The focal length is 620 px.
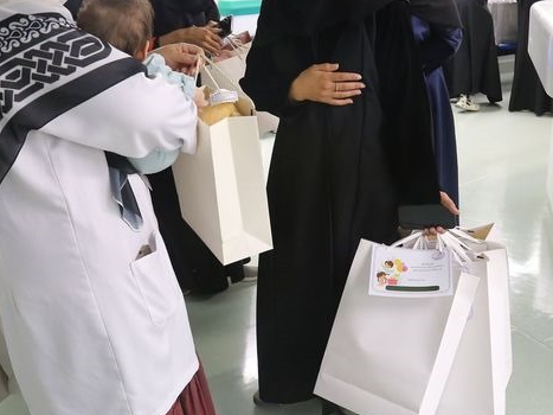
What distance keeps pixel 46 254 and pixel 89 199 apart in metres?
0.11

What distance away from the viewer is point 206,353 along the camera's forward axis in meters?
2.23

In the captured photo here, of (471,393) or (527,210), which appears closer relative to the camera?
(471,393)

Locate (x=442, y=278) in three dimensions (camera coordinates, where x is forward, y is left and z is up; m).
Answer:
(1.37, -0.37, -0.16)

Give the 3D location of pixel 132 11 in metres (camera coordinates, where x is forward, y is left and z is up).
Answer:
(1.29, 0.30, 0.41)

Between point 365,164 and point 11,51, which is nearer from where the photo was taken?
point 11,51

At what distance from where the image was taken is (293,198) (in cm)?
166

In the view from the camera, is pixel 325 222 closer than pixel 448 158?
Yes

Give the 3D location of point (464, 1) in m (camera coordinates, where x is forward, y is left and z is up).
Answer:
(5.21, -1.63, 1.77)

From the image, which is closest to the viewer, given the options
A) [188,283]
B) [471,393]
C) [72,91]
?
[72,91]

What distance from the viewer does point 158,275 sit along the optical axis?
115 cm

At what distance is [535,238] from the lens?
297 centimetres

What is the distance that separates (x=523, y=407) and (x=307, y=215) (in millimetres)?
907

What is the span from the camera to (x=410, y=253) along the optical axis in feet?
4.68

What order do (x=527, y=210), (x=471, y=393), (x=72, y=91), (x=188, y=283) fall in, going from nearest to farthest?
(x=72, y=91)
(x=471, y=393)
(x=188, y=283)
(x=527, y=210)

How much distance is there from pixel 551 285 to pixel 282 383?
4.46 feet

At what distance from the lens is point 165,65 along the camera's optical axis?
1.16 m

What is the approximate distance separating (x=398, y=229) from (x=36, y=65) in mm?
1062

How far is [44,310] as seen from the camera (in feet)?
3.53

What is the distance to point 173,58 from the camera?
5.03ft

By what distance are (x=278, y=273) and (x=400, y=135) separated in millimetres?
507

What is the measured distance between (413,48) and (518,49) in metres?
4.30

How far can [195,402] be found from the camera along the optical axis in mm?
1334
